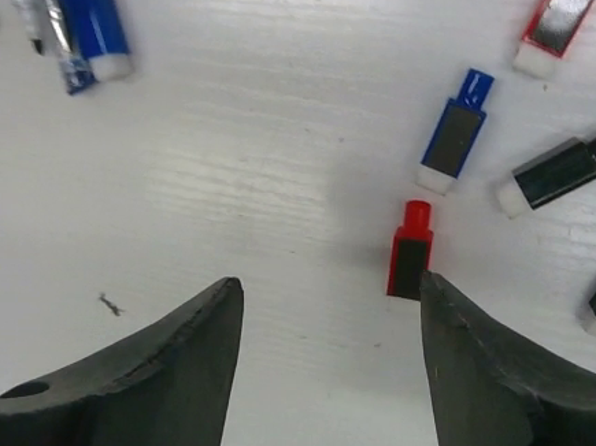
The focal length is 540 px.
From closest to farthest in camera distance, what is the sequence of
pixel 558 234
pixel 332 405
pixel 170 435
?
1. pixel 170 435
2. pixel 558 234
3. pixel 332 405

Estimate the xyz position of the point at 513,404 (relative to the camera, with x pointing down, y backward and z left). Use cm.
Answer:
(2.3, -6.5, -2.7)

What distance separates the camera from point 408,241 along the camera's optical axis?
17.9cm

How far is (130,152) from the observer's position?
0.213 m

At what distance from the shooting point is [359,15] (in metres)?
0.174

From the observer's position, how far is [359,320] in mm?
207

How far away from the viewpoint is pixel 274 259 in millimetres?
209

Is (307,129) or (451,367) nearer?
(451,367)

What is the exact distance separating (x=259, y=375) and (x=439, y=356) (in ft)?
0.401

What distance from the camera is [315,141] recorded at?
0.190m

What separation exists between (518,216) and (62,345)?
0.203 m

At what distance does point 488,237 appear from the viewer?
183mm

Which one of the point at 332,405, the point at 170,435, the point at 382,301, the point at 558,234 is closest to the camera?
the point at 170,435

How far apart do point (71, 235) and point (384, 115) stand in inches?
5.47

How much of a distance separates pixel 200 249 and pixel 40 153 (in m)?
0.075

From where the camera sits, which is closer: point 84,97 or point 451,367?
point 451,367

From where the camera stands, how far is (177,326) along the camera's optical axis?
4.22 inches

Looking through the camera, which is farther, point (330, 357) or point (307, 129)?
point (330, 357)

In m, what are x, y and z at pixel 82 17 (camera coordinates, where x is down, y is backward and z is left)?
(-0.070, -0.189, 0.072)

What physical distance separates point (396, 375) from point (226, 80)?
0.421ft

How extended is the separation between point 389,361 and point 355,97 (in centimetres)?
10.1

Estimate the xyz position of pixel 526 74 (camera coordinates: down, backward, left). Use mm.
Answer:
(-47, -165, -72)

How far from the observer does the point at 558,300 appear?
0.599ft
